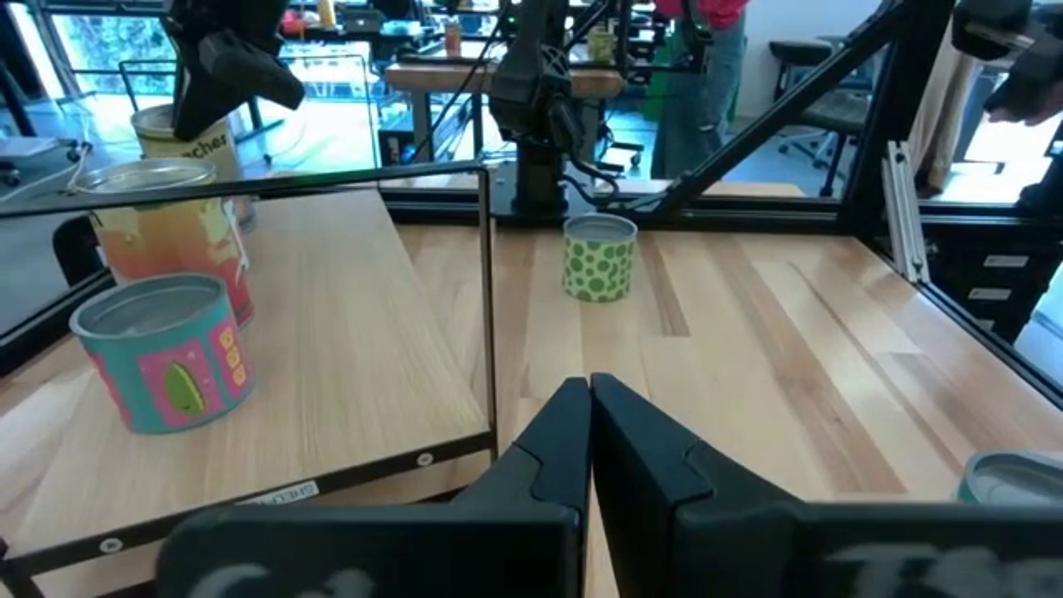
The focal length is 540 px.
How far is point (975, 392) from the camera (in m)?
0.37
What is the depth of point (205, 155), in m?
0.42
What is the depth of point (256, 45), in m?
0.36
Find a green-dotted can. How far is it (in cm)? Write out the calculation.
Location: (600, 233)
Edges: (598, 301), (601, 215)
Apparent span = √((601 - 598)² + (301 - 215)²) = 86 px
Actual span ≈ 7.9 cm
Depth = focal length × actual span / apparent span = 540 × 7.9 / 86 = 49.6 cm
